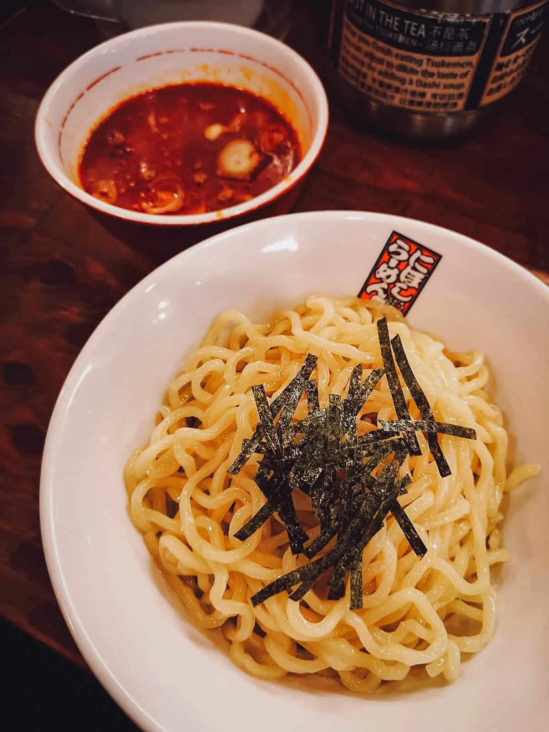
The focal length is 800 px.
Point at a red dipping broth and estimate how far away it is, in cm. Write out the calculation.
Position in the image: (189, 151)
Endpoints: (81, 162), (296, 137)
Span in pixels = √((296 - 81)² + (162 - 137)²) = 216 px
Real span ≈ 10.6 cm
Distance from the camera = focal length × real span / span in pixels = 800 × 10.6 / 216 = 39.3 cm
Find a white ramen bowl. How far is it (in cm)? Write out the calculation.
Position in the image: (177, 67)
Endpoints: (36, 115), (320, 83)
Span in pixels = √((320 - 36)² + (115 - 83)²) = 286 px
Real span ≈ 14.0 cm
Distance from the camera = focal length × real span / span in pixels = 800 × 14.0 / 286 = 39.2 cm
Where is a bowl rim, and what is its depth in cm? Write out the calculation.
Position in the image: (181, 218)
Endpoints: (34, 141), (329, 113)
Span in pixels = √((329 - 34)² + (141 - 113)²) = 296 px
Real span ≈ 13.3 cm
Distance from the camera = focal length × real span / span in pixels = 800 × 13.3 / 296 = 35.9 cm
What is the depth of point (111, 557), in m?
0.30
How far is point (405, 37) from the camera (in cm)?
38.9
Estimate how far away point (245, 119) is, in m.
0.41
